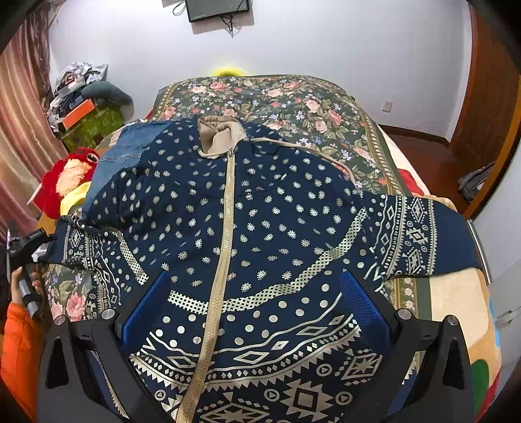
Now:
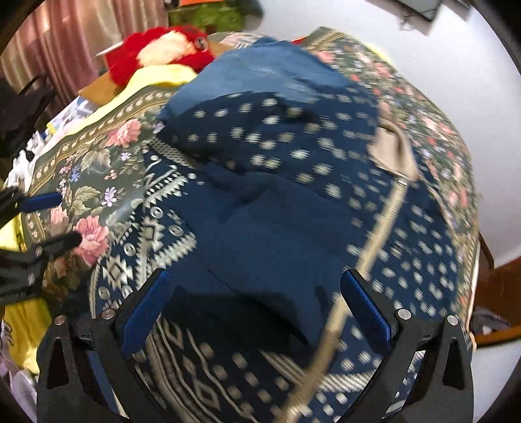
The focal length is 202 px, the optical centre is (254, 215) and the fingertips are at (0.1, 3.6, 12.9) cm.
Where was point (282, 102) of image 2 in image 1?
[128, 170]
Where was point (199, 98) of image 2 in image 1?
[94, 195]
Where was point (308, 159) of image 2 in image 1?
[152, 189]
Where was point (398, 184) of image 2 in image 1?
[228, 157]
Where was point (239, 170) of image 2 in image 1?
[127, 219]
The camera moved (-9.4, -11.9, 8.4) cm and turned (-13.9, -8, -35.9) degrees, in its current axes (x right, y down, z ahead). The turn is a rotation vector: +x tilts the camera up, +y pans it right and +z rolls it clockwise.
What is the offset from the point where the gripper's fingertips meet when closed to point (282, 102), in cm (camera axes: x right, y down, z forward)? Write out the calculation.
Same point in image 1: (128, 170)
Lens distortion: too large to triangulate
Depth by eye: about 17.2 cm
Right of the camera: about 2.7 cm
Down from the camera: about -10.9 cm
From the fingertips = (right, down, depth) - fingertips = (2.7, -10.9, 17.2) - (0.1, 3.6, 12.9) = (2.6, -14.5, 4.3) cm
Between the fingers? no
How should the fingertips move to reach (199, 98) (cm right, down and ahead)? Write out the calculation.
Same point in image 1: (94, 195)
Lens distortion: too large to triangulate
Depth by eye: about 18.9 cm
Right of the camera: about -6.1 cm
Down from the camera: about -13.0 cm
From the fingertips = (right, down, depth) - fingertips = (-6.1, -13.0, 18.9) - (0.1, 3.6, 12.9) = (-6.2, -16.6, 6.0) cm
Between the fingers? no
